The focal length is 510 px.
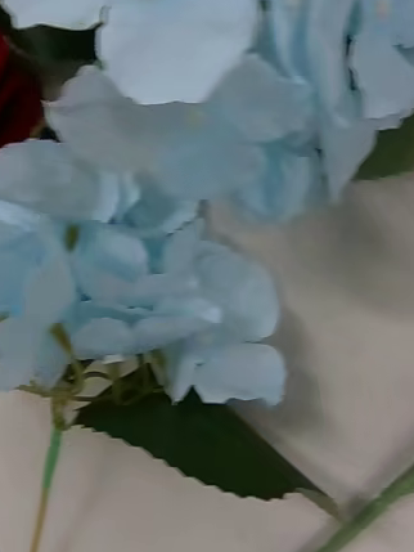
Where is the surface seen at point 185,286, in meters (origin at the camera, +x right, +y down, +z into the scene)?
(-0.007, 0.003, 0.159)

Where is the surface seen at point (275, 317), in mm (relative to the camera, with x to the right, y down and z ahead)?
(25, 15, 183)

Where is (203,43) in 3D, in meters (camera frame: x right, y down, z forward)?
(-0.001, -0.049, 0.106)

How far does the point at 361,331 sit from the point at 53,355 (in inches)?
4.30

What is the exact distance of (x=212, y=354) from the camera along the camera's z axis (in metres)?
0.171

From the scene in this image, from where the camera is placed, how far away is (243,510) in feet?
0.717

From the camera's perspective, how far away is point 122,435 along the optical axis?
0.162 m

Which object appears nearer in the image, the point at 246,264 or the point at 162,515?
the point at 246,264

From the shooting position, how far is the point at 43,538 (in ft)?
0.925

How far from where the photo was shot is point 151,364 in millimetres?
185

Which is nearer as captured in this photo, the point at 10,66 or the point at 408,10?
the point at 408,10

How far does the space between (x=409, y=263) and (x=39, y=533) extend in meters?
0.233

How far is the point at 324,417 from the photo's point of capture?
0.643 feet

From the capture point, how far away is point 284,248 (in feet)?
0.642

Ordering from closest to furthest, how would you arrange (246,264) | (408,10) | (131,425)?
(408,10) → (131,425) → (246,264)

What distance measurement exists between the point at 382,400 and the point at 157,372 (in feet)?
0.273

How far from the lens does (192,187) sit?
0.485ft

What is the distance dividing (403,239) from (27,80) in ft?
0.581

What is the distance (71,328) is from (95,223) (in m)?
0.035

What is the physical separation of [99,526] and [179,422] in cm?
12.7

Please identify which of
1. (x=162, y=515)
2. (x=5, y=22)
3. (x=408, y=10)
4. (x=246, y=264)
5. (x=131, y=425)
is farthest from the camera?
(x=162, y=515)

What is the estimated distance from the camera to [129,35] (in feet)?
0.350
